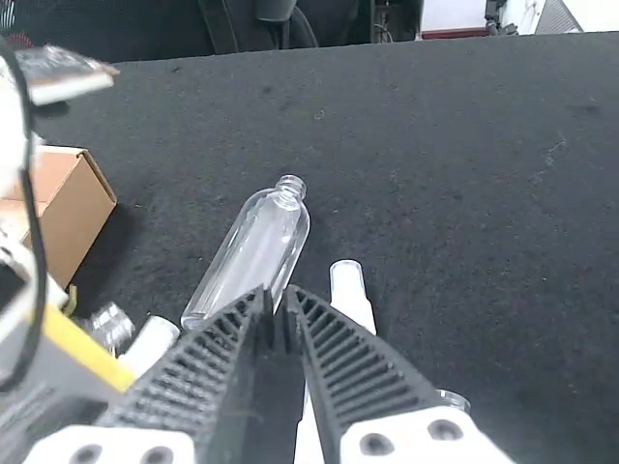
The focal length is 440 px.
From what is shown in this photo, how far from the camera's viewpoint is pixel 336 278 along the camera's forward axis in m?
0.230

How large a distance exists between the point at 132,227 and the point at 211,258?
0.203ft

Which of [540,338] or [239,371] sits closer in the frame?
[239,371]

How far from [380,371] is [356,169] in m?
0.206

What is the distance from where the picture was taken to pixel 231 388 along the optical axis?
0.314ft

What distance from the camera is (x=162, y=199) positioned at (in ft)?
0.966

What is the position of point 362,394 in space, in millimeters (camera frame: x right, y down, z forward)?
(12, 34, 90)

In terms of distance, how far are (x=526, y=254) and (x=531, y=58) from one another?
17.9 cm

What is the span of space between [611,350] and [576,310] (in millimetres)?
22

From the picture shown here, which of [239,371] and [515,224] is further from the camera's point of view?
[515,224]

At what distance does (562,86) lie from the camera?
1.017 ft

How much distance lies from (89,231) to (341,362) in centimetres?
22.2

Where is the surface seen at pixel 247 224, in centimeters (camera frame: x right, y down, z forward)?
(-3.2, -0.2, 24.5)

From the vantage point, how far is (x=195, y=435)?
79 millimetres

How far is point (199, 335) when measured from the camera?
107 millimetres

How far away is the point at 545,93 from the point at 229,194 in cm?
23.1

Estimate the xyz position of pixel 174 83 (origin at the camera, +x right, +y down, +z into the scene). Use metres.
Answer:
(-0.109, -0.123, 0.372)

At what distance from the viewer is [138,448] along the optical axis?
0.073 metres

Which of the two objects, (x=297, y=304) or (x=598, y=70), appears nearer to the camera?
(x=297, y=304)

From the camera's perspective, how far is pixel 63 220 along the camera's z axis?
9.74 inches

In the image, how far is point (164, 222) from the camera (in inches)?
11.11

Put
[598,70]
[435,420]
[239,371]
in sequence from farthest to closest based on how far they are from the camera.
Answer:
1. [598,70]
2. [239,371]
3. [435,420]

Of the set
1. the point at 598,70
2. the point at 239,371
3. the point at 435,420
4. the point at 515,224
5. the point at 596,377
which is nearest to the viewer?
the point at 435,420
